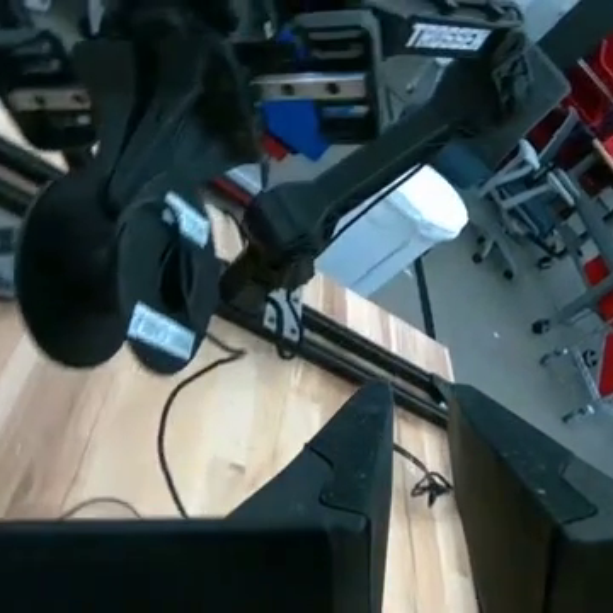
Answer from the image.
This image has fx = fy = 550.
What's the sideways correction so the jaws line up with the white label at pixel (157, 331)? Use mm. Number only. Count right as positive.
-78
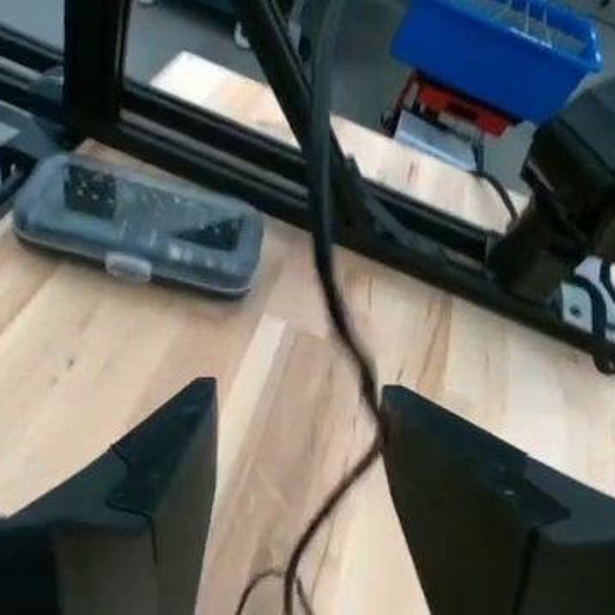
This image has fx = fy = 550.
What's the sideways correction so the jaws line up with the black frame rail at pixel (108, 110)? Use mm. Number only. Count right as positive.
-119
